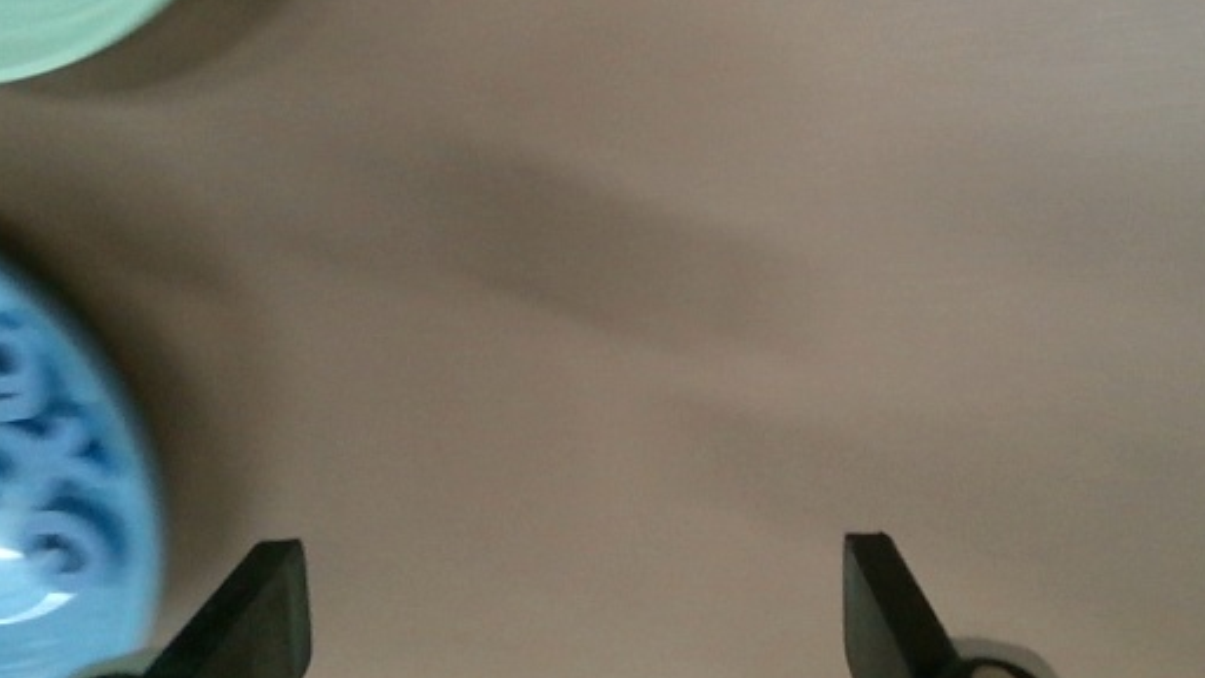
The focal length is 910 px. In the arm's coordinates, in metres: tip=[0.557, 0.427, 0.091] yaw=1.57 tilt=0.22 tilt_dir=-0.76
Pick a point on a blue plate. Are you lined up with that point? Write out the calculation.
Blue plate: at (17, 486)
Going straight down, the gripper lands at: (648, 335)
Offset right in the image: about -0.188 m
Offset up in the image: about -0.046 m
Image right, in the arm's axes = (cos(yaw), sin(yaw)) = (cos(1.57), sin(1.57)) = (0.001, 1.000)
Image up, in the arm's axes = (-sin(yaw), cos(yaw)) = (-1.000, 0.001)
Move = offset right * image right + offset up * image up = -0.188 * (0.001, 1.000) + (-0.046) * (-1.000, 0.001) = (0.046, -0.188) m
Goal = tip + move = (0.557, 0.427) + (0.046, -0.188) = (0.603, 0.239) m
Length of the move = sqrt(0.046^2 + (-0.188)^2) = 0.194 m
Lined up (within 0.02 m)? 0.194 >= 0.02, so no
